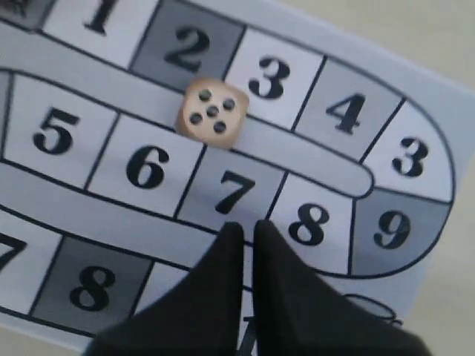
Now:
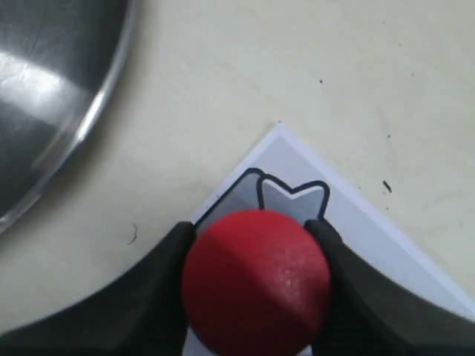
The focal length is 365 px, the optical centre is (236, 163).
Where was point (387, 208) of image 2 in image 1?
out of view
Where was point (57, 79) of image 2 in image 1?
out of view
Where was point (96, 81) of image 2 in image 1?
out of view
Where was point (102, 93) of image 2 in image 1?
out of view
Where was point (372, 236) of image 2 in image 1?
out of view
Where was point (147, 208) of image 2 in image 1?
out of view
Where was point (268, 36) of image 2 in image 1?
out of view
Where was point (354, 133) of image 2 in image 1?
out of view
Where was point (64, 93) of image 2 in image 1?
out of view
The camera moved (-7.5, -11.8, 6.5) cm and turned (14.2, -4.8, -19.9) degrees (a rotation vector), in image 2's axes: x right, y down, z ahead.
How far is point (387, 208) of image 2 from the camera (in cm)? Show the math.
In image 1: out of view, so can't triangulate
Depth ~ 14.6 cm
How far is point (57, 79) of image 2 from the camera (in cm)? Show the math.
In image 1: out of view, so can't triangulate
Depth ~ 14.3 cm
